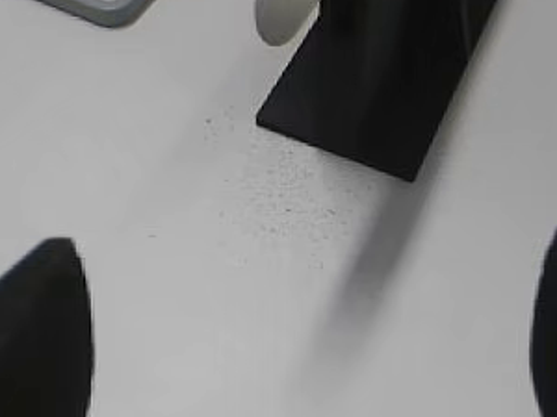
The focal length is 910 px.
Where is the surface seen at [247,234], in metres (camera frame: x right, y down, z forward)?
(-0.013, 0.011, 0.384)

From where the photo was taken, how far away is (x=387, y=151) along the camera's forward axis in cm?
40.3

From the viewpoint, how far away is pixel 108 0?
44.7 centimetres

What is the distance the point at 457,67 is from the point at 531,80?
0.036 meters

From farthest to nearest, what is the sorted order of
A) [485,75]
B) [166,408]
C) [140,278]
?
[485,75]
[140,278]
[166,408]

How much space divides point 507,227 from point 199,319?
0.134 metres

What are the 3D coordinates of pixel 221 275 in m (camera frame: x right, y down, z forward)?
(-0.023, 0.027, 0.374)

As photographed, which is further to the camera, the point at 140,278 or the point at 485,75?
the point at 485,75

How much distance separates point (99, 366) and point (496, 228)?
169mm

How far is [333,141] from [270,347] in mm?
98

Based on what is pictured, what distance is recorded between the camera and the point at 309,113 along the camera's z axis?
1.353 feet

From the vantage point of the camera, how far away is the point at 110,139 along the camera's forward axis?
1.351 feet

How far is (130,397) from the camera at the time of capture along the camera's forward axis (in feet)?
1.138

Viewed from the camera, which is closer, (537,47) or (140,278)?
(140,278)

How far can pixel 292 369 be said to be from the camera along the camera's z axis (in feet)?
1.154

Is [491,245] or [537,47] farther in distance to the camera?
[537,47]

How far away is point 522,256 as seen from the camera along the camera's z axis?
37.6cm

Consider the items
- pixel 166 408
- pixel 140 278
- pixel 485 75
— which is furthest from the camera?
pixel 485 75

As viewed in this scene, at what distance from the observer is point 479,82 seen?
16.84 inches

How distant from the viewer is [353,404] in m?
0.344

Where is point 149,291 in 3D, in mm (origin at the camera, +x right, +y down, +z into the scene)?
(-51, 33, 370)

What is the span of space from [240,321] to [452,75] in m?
0.158

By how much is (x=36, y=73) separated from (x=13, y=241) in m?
0.093
